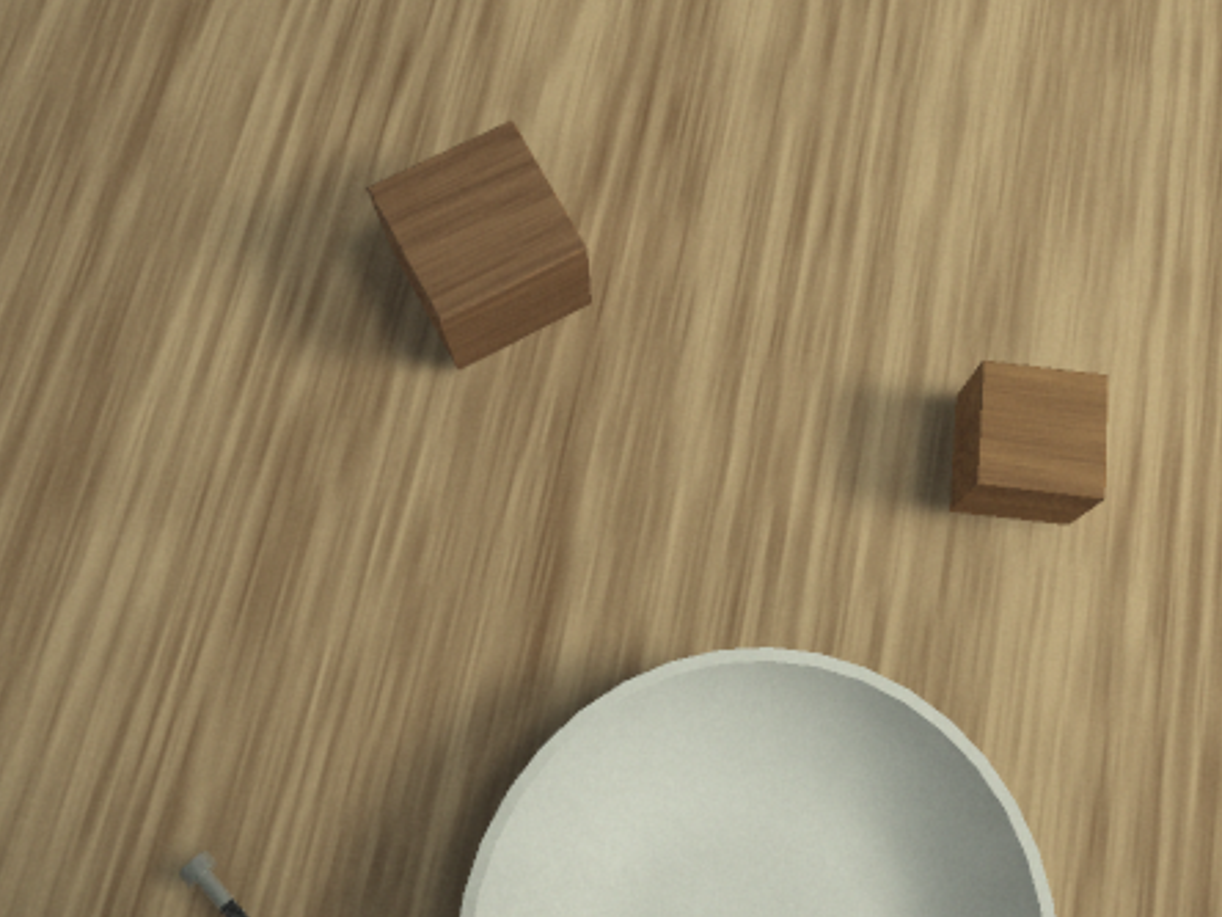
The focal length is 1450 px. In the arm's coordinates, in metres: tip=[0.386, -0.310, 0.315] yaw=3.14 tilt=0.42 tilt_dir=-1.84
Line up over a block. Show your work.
Block: at (485, 243)
Spot straight below the gripper: (648, 852)
Error right in the picture ≈ -0.041 m
Error up in the picture ≈ 0.136 m
Picture right, in the arm's axes = (cos(yaw), sin(yaw)) = (cos(3.14), sin(3.14)) = (-1.000, 0.002)
Picture up, in the arm's axes = (-sin(yaw), cos(yaw)) = (-0.002, -1.000)
Move = error right · picture right + error up · picture up = -0.041 · (-1.000, 0.002) + 0.136 · (-0.002, -1.000) = (0.041, -0.136) m
New position = tip + move = (0.386, -0.310) + (0.041, -0.136) = (0.427, -0.446) m
Distance to move = √(0.041² + (-0.136)²) = 0.142 m
Already lined up (within 0.02 m)? 0.142 ≥ 0.02, so no
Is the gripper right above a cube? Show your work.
Cube: at (1030, 444)
Spot straight below the gripper: (648, 852)
Error right in the picture ≈ 0.089 m
Error up in the picture ≈ 0.091 m
Picture right, in the arm's axes = (cos(yaw), sin(yaw)) = (cos(3.14), sin(3.14)) = (-1.000, 0.002)
Picture up, in the arm's axes = (-sin(yaw), cos(yaw)) = (-0.002, -1.000)
Move = error right · picture right + error up · picture up = 0.089 · (-1.000, 0.002) + 0.091 · (-0.002, -1.000) = (-0.089, -0.091) m
New position = tip + move = (0.386, -0.310) + (-0.089, -0.091) = (0.297, -0.401) m
Distance to move = √((-0.089)² + (-0.091)²) = 0.127 m
Lined up (within 0.02 m)? 0.127 ≥ 0.02, so no
